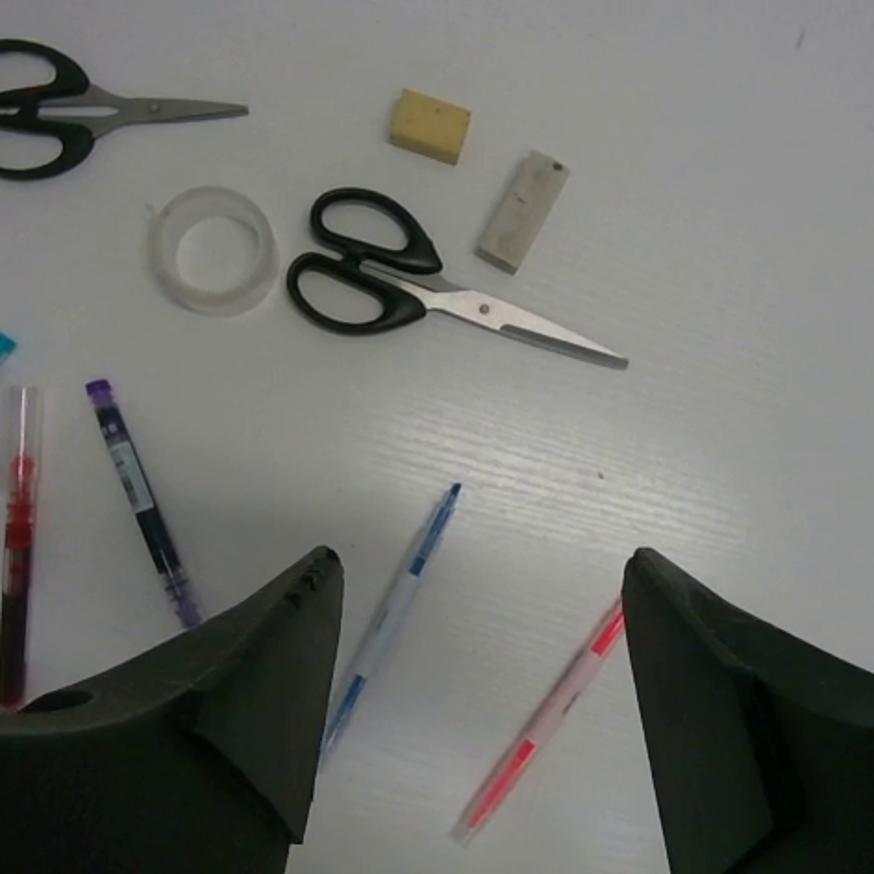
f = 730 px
Going from the top of the image toward the bottom, which do you get to later: the tape roll or the red pen @ <23, 412>?
Options: the tape roll | the red pen
Answer:
the red pen
If someone who confuses left with right were asked to point at the object on the right here, which would they point at, the red pen @ <23, 412> or the tape roll?
Options: the red pen | the tape roll
Answer:
the red pen
A scan reads the image's pixels row by row starting from the top. Which does it reach first, the blue pen @ <397, 602> or the beige eraser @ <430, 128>?
Options: the beige eraser | the blue pen
Answer:
the beige eraser
Which way should I push the blue pen @ <397, 602> to get it closer to the tape roll: left or right, from the camera's view?
Options: right | left
Answer:
left
Looking at a see-through print of this image from behind, is the red pen @ <23, 412> to the left or right of the beige eraser?
Options: right | left
Answer:
right
Once the picture is rotated 180 degrees, which would have the smaller top-origin y pixel value, the blue pen @ <397, 602> or the red pen @ <23, 412>?
Options: the blue pen | the red pen
Answer:
the blue pen
